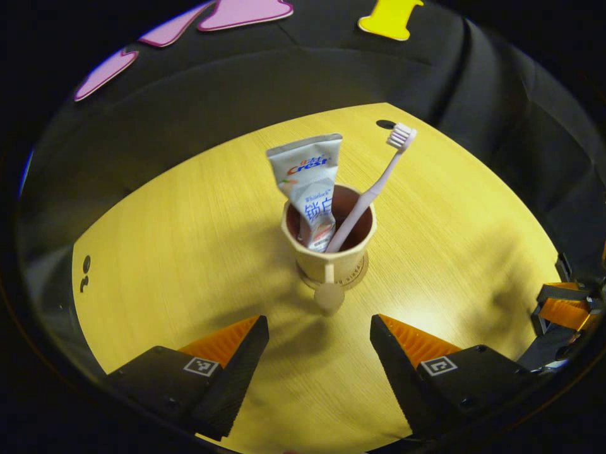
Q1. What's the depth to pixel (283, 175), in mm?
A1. Pixel (283, 175) sits about 123 mm away.

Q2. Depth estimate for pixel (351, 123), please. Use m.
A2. It's about 0.408 m away.

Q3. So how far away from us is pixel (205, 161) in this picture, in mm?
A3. Maybe 379 mm.

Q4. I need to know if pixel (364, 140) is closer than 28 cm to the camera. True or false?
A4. false

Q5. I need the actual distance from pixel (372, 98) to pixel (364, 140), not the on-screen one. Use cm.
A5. About 20.8 cm, straight-line.

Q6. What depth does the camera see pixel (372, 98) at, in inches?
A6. About 16.7 in from the camera.

